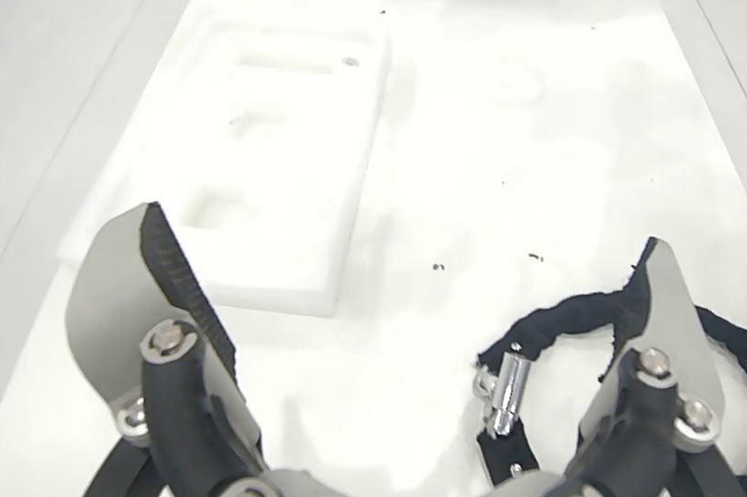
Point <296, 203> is 0.029 m above the table.
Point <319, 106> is 0.027 m above the table.
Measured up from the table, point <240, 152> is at 0.027 m.
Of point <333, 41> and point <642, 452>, point <642, 452> is higher.
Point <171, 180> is 0.027 m above the table.
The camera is 0.318 m above the table.
